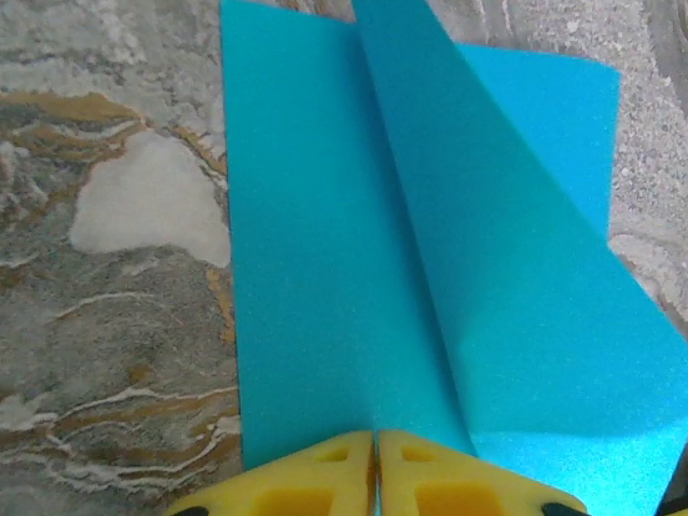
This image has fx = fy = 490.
How far from the camera would you say the point at [394, 243] is in inches? Roughly is fine. Answer in a sentence.
Its depth is about 4 in.
Identify the one closer to the camera: the point at [630, 261] or the point at [249, 196]. Answer in a sentence.
Pretty sure it's the point at [249, 196].
I'm trying to figure out if the point at [234, 76] or the point at [605, 110] is closer to the camera. Which? Answer in a sentence.
The point at [234, 76] is closer to the camera.
How far back from the lens is the point at [152, 19] in inches? Roughly is fine. Tell me briefly.
About 3 in from the camera.
Compute the depth of the point at [120, 473] in camera coordinates. Measure in inches. Roughly is fine. Tell me briefly.
Estimated at 3 in.
